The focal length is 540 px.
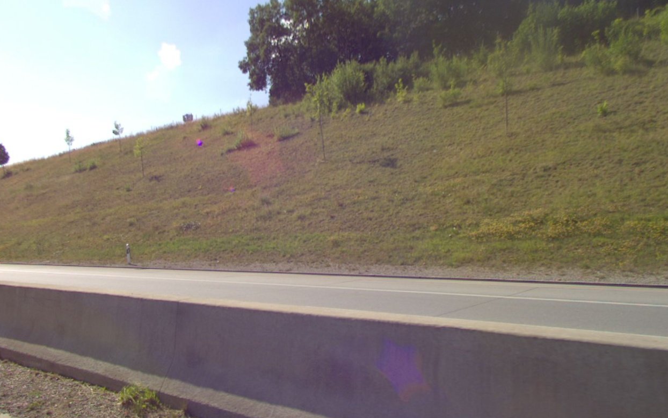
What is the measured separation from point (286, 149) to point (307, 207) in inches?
584

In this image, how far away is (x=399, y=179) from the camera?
27752mm

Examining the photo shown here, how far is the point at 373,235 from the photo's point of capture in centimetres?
2259

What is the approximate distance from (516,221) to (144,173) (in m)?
40.9

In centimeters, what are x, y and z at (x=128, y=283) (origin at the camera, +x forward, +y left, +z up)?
(1611, 646, -229)

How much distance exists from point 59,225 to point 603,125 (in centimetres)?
3861

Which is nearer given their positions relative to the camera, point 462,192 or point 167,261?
point 462,192

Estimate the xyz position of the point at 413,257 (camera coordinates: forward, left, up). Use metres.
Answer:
(19.60, -2.78, -1.69)

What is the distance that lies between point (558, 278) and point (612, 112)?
15409 mm

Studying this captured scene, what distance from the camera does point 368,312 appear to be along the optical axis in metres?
9.14

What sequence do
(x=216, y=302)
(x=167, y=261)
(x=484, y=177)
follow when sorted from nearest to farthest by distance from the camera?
(x=216, y=302) < (x=484, y=177) < (x=167, y=261)

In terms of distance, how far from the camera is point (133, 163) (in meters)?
59.9

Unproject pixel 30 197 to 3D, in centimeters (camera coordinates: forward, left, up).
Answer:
(6077, 3667, 136)

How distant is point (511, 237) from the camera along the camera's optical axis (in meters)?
19.0

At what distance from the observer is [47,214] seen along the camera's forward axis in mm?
48340

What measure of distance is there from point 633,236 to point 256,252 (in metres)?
14.3

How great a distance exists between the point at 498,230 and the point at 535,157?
6.86 m

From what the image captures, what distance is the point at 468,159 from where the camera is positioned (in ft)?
89.4

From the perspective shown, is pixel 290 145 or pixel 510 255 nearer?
pixel 510 255

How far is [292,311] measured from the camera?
30.4 ft

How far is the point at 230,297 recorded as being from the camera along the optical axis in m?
11.8

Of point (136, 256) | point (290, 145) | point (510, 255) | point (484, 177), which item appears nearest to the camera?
point (510, 255)

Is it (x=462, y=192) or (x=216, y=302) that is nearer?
(x=216, y=302)
